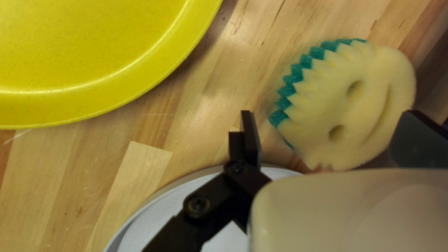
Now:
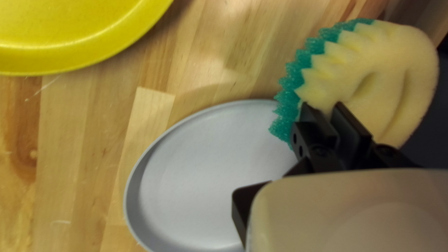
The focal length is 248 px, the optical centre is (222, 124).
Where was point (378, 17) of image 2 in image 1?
hidden
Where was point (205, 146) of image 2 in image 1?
hidden
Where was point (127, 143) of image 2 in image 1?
[109, 202]
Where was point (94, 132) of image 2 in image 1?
[71, 189]
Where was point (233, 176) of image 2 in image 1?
[227, 242]
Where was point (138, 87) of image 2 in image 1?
[132, 142]
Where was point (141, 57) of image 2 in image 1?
[140, 109]
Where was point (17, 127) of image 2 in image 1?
out of view
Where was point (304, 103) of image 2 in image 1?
moved
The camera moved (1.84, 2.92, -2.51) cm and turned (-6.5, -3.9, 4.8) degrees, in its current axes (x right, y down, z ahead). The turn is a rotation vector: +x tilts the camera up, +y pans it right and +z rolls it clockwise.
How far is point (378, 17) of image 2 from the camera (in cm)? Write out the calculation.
Same point in image 1: hidden, so can't triangulate
Depth by eye ≈ 23.9 cm
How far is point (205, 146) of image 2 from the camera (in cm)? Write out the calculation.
Same point in image 1: hidden, so can't triangulate
Depth by eye ≈ 26.2 cm
